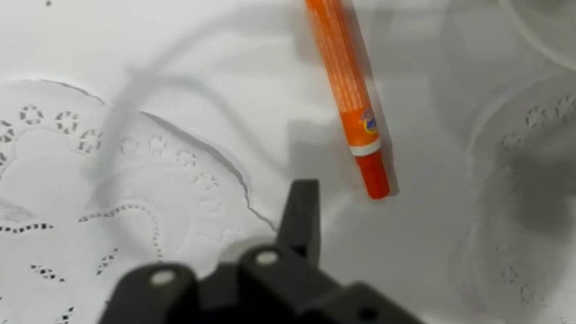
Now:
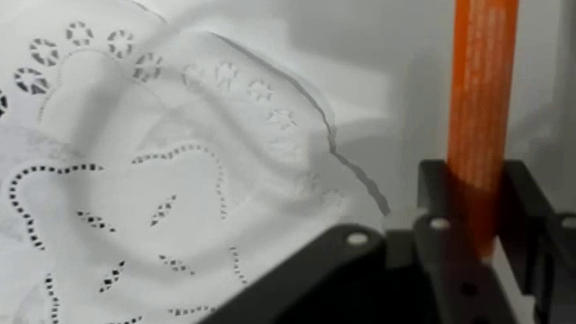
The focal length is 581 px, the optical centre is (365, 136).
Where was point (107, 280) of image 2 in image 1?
out of view
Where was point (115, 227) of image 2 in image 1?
[64, 277]
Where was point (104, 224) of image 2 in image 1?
[54, 275]
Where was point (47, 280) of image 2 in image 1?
out of view
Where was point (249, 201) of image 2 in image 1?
[181, 251]
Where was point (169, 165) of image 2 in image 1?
[111, 222]
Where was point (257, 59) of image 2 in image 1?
[182, 133]
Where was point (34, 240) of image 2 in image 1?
out of view
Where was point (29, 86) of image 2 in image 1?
out of view
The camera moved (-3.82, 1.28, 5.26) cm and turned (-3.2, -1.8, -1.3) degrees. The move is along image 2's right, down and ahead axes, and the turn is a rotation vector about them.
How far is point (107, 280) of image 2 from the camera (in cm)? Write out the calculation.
In image 1: out of view, so can't triangulate
Depth ≈ 29.3 cm
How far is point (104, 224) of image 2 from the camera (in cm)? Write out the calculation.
In image 1: (54, 275)
Lens distortion: small
With the camera's turn undone = (54, 275) rotated by (3.2, 1.8, 1.3) degrees = (78, 233)
Parallax in x = 78 - 104 = -26 px
Pixels from centre = 78 - 365 = -287 px
Depth = (focal length · move right - pixels from centre · move ahead) / parallax = (581 · (-3.82) - (-287) · 5.26) / (-26) = (-2219.42 - (-1509.62)) / (-26) = -709.8 / (-26) = 27.3 cm
